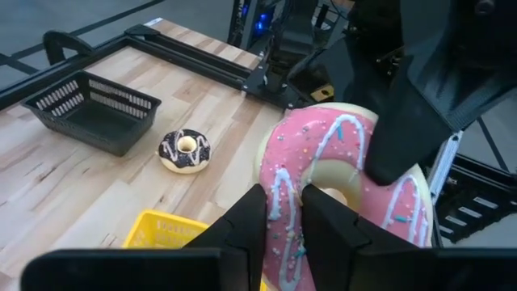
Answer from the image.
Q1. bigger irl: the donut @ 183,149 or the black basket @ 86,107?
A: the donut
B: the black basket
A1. B

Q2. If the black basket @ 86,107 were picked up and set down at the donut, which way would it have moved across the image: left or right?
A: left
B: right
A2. B

